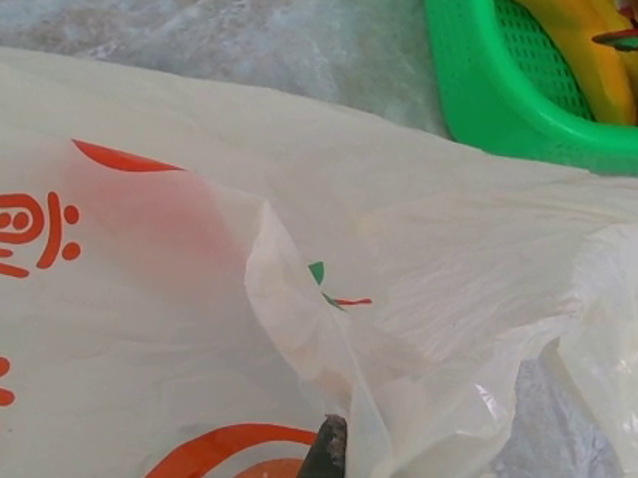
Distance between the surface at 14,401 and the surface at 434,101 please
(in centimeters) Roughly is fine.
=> 29 cm
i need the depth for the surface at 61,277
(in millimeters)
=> 251 mm
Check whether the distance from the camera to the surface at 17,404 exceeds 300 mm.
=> No
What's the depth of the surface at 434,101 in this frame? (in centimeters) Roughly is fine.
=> 39 cm
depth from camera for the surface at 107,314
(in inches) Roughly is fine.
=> 10 in
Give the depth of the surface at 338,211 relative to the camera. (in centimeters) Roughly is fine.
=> 27 cm
